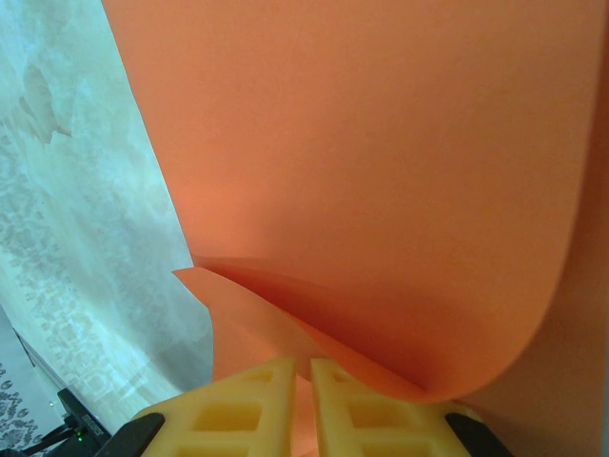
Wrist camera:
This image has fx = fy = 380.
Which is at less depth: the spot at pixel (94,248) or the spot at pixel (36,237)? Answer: the spot at pixel (94,248)
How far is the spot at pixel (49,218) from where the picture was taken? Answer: 193 mm
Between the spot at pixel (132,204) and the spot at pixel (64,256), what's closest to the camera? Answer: the spot at pixel (132,204)
